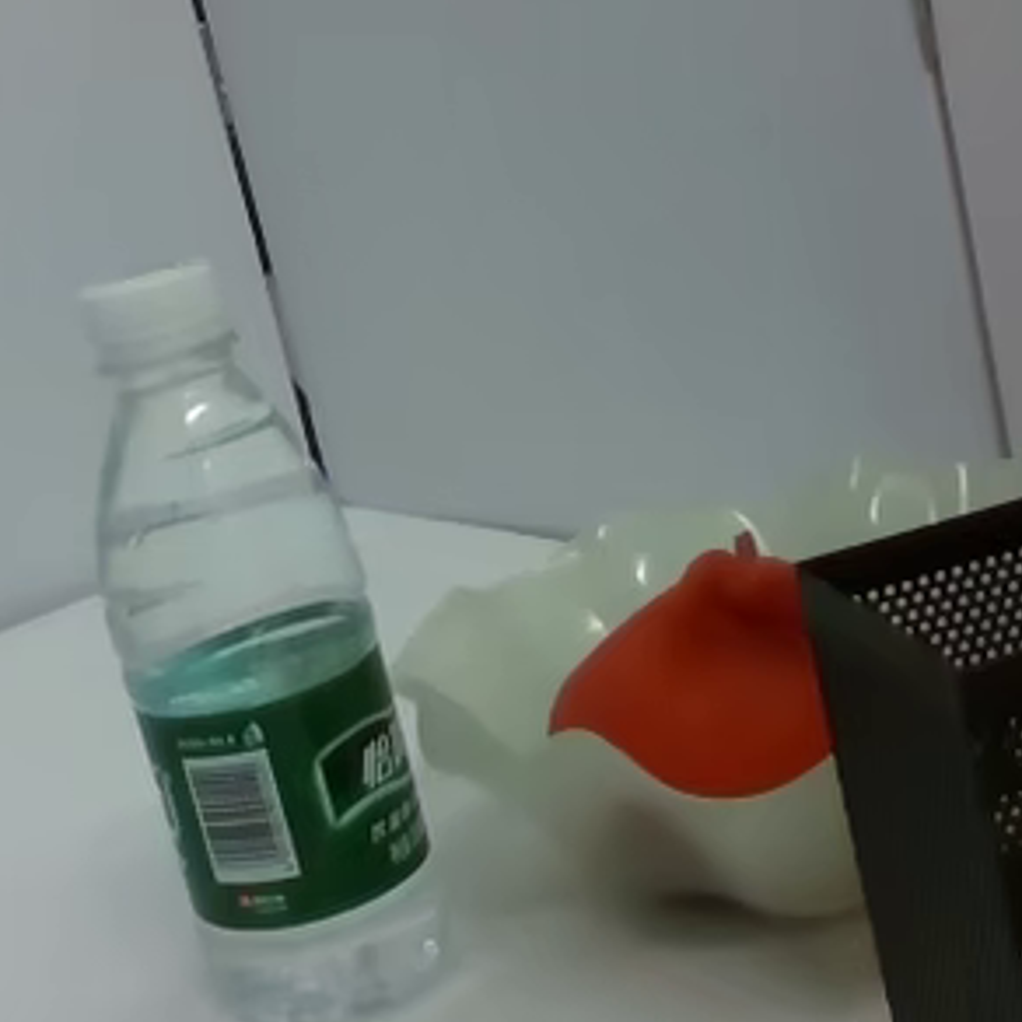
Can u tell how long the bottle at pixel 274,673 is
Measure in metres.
0.177 m
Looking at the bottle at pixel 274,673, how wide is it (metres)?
0.059 m
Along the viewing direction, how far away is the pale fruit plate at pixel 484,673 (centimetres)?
57.5 cm
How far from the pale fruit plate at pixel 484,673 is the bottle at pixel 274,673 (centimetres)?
11.6 cm
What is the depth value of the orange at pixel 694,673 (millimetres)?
488 mm
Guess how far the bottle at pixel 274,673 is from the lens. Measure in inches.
18.6 in
